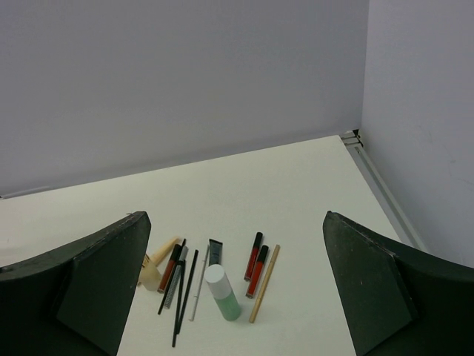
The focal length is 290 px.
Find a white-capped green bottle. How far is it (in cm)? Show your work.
Position in the image: (216, 278)
Edge pixels: (213, 297), (231, 288)
Size in the image = √((231 - 213)² + (297 - 288)²) = 20 px
Real size ≈ 2.9 cm
Depth = focal length × real size / size in the image = 290 × 2.9 / 20 = 42.0 cm
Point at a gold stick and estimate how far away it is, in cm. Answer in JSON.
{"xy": [277, 248], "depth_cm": 55.0}
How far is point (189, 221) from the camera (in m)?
0.66
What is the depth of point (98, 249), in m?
0.10
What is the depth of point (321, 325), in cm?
43.2
